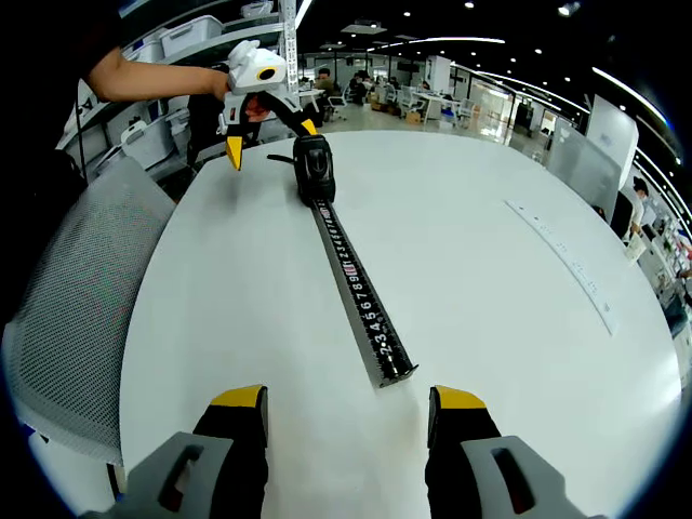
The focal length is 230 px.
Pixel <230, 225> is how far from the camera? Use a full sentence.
The range from the camera to pixel <230, 225> is 27.2 centimeters.
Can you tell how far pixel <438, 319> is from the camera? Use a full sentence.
The z-distance from the camera to pixel <438, 319> is 18.0 centimeters.
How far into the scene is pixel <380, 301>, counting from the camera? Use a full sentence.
The camera is separated from pixel <380, 301> by 17.9 centimeters.
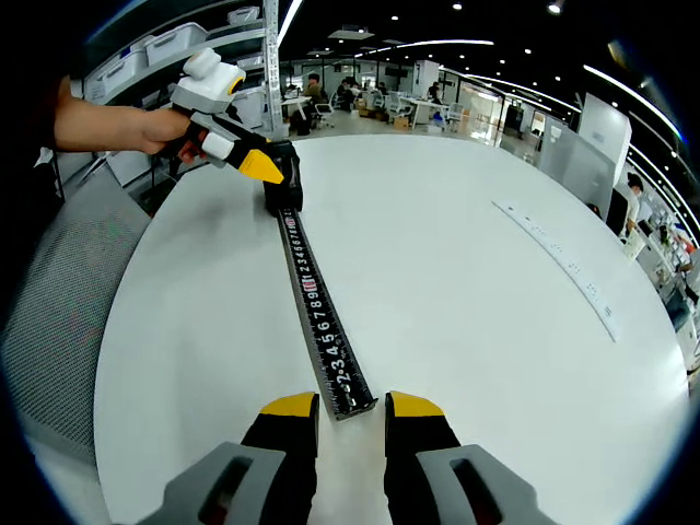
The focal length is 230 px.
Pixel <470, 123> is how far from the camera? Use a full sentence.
The range from the camera to pixel <470, 123> is 380.6 centimeters.
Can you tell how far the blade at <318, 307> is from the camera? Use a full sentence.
The z-distance from the camera to the blade at <318, 307> is 16.4 centimeters.
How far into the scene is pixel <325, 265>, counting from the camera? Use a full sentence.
The camera is separated from pixel <325, 265> by 21.1 centimeters.
